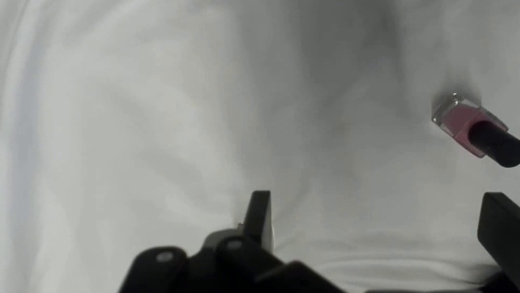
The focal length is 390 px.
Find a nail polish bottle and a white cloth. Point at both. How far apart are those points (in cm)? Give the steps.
Nail polish bottle: at (466, 121), depth ≈ 25.9 cm
White cloth: at (183, 81), depth ≈ 27.7 cm
Difference in the image plane ≈ 19.4 cm
Depth difference = 27.7 - 25.9 = 1.8 cm
Total distance = √(difference in the image plane² + depth difference²) = √(19.4² + 1.8²) = 19.5 cm
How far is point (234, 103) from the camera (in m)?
0.28
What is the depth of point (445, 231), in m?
0.32
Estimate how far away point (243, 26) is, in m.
0.26
